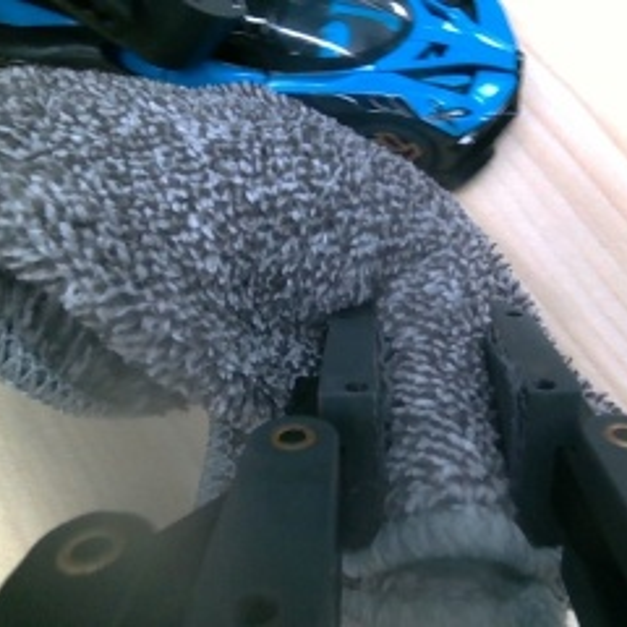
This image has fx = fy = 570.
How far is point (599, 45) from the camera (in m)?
0.17
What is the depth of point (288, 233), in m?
0.08
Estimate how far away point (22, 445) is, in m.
0.12
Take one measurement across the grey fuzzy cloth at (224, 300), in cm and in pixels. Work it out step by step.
Physical size ≈ 5.4 cm
Opposite edges: (154, 411), (336, 125)
Size in pixels = sqrt((336 - 154)^2 + (411 - 125)^2) = 339 px
